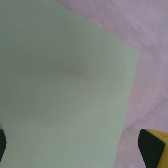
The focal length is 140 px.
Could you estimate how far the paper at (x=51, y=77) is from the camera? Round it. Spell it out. four inches
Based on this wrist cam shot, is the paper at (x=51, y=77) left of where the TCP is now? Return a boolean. true
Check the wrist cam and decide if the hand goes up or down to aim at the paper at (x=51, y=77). up
